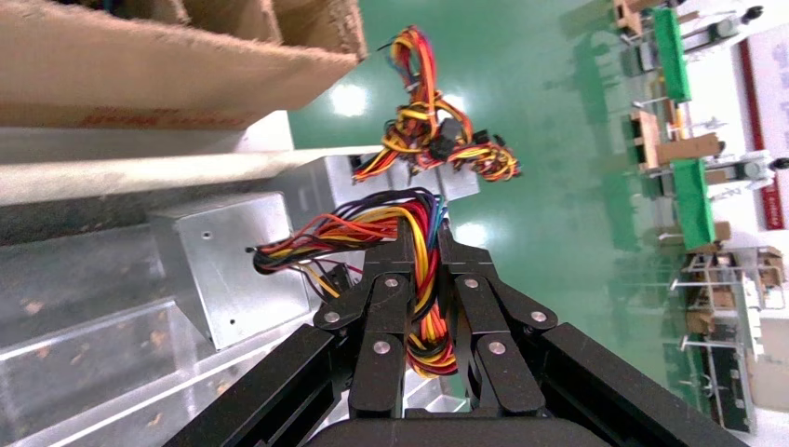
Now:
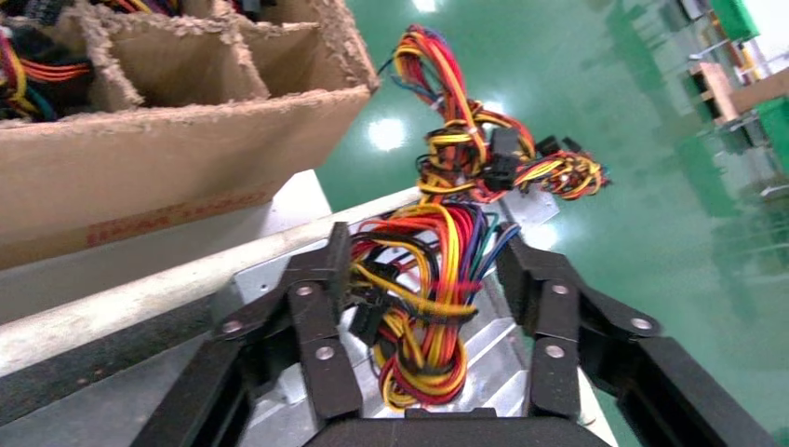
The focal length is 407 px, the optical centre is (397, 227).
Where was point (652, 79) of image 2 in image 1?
[599, 114]
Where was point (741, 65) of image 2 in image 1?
[672, 123]
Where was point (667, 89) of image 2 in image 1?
[609, 127]
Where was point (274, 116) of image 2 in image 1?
[282, 61]
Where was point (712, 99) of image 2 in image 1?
[642, 145]
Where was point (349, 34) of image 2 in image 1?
[351, 10]
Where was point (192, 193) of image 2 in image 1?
[193, 103]
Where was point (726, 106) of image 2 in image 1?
[651, 155]
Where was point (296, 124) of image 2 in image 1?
[296, 71]
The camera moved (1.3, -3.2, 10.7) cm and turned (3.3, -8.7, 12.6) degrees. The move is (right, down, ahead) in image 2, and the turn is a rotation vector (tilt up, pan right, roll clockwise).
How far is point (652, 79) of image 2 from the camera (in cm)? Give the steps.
Match in image 1: (599, 114)
Lens distortion: small
Without the rotation = (599, 114) rotated by (-3.3, 8.7, -12.6) degrees = (647, 79)
Parallax in x = 647 - 652 = -5 px, too small to triangulate
Depth ≈ 361.1 cm
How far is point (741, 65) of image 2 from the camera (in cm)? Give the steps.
Match in image 1: (672, 123)
Lens distortion: small
Without the rotation = (672, 123) rotated by (-3.3, 8.7, -12.6) degrees = (735, 66)
Parallax in x = 735 - 741 = -6 px, too small to triangulate
Depth ≈ 409.6 cm
